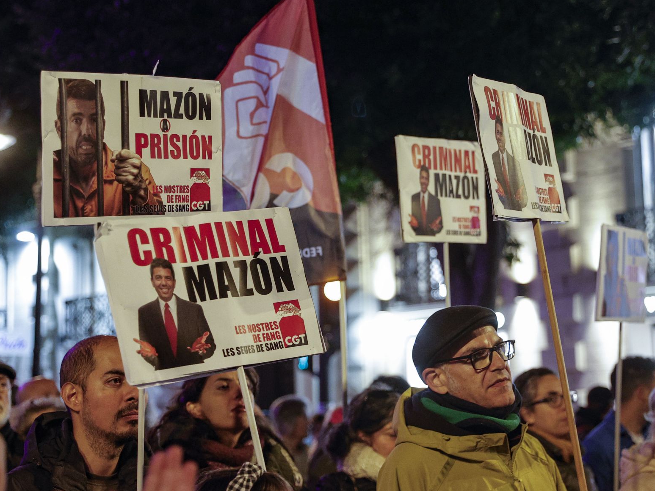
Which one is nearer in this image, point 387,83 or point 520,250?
point 387,83

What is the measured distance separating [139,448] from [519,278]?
1512 cm

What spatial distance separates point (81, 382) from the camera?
10.7 ft

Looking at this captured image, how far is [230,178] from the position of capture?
577 cm

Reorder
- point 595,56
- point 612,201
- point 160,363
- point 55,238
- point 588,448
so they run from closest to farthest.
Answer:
point 160,363
point 588,448
point 595,56
point 612,201
point 55,238

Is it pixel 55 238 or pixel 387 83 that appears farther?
pixel 55 238

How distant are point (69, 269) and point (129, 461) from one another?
80.2 ft

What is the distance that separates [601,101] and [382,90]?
10.3ft

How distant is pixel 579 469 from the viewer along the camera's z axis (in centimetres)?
378

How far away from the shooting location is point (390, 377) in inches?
208

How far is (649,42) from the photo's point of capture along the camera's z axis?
1081 centimetres

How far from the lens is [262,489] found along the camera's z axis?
8.94ft

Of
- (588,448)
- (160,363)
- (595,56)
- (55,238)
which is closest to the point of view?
(160,363)

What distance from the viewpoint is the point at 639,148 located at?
51.6ft

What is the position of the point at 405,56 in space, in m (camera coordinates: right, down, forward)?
(0.96, -2.32, 10.72)

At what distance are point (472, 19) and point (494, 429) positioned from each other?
7.69m

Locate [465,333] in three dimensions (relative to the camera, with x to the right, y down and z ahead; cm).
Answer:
(54, 35, 343)

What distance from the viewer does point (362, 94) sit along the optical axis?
36.6 ft

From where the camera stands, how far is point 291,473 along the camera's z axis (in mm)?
4482

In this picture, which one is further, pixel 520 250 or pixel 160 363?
pixel 520 250

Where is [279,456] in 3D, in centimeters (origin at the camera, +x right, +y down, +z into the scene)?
(-25, 110, 453)

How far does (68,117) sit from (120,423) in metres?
1.31

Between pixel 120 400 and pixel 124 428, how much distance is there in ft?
0.35
